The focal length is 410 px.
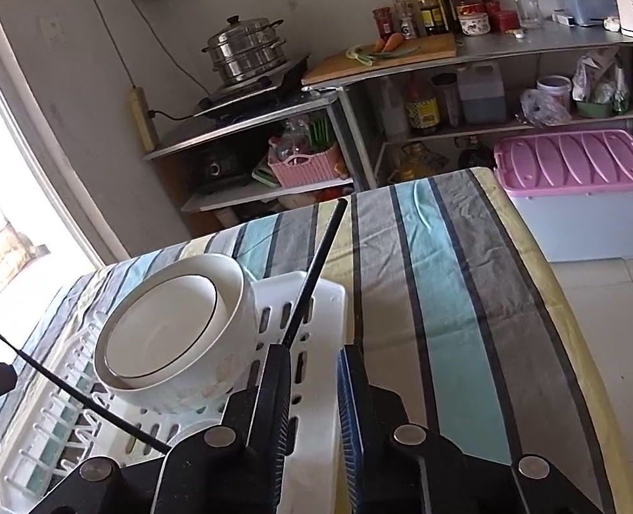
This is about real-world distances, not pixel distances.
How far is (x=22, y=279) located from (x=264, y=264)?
348.6 cm

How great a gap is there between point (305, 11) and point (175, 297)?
1343 millimetres

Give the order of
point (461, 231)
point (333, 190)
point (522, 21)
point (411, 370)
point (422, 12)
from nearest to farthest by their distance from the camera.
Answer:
1. point (411, 370)
2. point (461, 231)
3. point (522, 21)
4. point (422, 12)
5. point (333, 190)

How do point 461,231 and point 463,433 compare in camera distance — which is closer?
point 463,433

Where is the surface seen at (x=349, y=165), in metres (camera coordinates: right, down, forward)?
(0.098, -0.272, 1.185)

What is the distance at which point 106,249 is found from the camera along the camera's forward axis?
1.26 metres

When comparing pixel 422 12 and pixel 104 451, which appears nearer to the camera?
pixel 104 451

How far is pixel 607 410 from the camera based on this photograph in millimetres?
199

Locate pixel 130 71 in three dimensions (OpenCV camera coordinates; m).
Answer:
(-0.666, -0.667, 1.235)

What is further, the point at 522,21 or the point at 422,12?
the point at 422,12

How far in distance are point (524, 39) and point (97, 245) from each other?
1.47 m

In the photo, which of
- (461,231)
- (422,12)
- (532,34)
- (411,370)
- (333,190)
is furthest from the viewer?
(333,190)

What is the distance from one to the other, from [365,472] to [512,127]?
4.553 ft

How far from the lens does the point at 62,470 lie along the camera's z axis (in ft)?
0.98

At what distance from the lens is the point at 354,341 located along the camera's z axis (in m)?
0.33

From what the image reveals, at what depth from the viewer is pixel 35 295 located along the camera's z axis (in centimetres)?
249.2

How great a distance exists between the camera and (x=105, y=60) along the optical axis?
1133 mm

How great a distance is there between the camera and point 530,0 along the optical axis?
3.140 feet

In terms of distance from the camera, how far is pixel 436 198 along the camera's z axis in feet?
1.49

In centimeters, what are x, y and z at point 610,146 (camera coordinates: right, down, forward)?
(95.9, -36.1, 102.7)

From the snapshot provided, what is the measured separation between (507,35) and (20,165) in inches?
62.14

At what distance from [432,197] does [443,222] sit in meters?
0.06

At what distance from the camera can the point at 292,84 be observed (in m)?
1.22
